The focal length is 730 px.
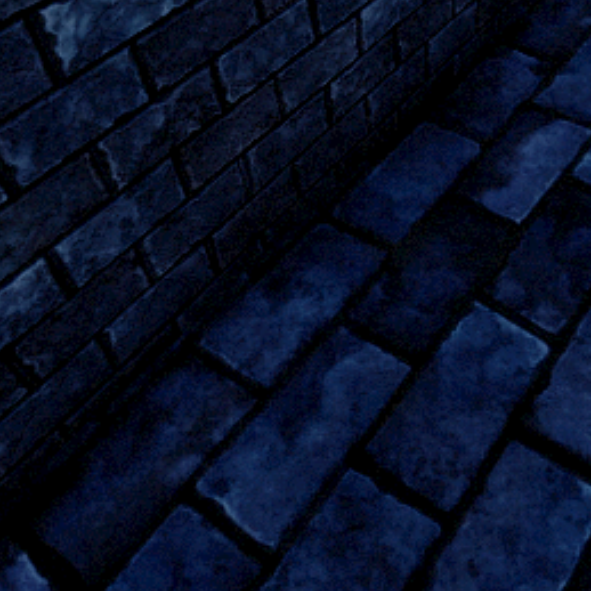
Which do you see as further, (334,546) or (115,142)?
(334,546)

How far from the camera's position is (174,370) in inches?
78.3

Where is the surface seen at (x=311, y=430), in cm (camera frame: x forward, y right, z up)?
(180, 5, -30)

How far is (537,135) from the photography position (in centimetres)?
226

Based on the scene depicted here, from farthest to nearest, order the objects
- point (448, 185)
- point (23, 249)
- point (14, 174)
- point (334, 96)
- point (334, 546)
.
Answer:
1. point (448, 185)
2. point (334, 96)
3. point (334, 546)
4. point (23, 249)
5. point (14, 174)

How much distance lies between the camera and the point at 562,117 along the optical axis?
2.30m

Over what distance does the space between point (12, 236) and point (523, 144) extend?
1.53 meters

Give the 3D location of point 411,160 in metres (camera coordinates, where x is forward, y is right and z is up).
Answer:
(2.26, 0.37, 0.43)

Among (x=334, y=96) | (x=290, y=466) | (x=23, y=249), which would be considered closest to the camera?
(x=23, y=249)

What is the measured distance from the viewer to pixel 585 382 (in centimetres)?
175

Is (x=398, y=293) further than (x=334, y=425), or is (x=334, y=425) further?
(x=398, y=293)

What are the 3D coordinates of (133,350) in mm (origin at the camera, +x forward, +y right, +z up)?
(1905, -375, -114)

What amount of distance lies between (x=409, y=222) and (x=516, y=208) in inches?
12.8

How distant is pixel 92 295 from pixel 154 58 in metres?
0.54

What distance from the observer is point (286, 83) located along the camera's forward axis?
1.82m

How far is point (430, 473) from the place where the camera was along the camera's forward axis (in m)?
1.70

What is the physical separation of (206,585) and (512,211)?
4.05ft

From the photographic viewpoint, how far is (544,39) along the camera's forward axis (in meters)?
2.56

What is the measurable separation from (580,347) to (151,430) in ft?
3.50

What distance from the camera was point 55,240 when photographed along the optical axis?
5.06ft

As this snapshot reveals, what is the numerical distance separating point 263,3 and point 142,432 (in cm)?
105

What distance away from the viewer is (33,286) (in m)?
1.56

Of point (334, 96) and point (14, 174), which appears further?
point (334, 96)
